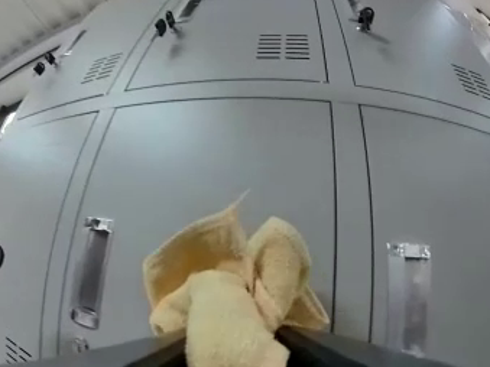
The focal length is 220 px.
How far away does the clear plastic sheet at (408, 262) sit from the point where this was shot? Maybe 6.1 inches.
